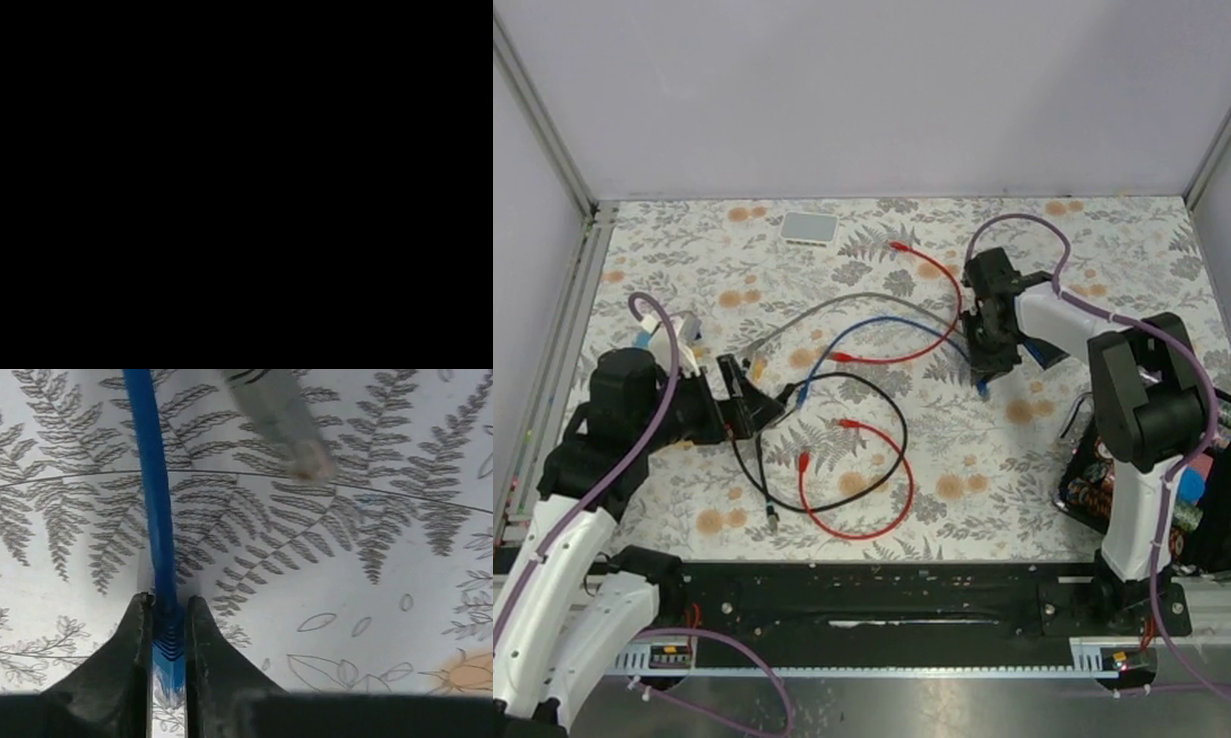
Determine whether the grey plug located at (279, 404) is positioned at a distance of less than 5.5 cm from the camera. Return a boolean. false
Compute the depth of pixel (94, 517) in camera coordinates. 13.4 cm
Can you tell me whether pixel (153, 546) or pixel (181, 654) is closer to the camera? pixel (153, 546)
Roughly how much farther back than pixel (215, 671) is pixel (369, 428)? 3.2 cm
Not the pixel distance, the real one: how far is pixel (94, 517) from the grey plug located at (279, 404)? 5.9 cm
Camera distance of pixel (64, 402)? 11.4 cm
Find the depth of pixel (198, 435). 12.0 cm
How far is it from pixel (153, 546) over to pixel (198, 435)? 3.2 cm
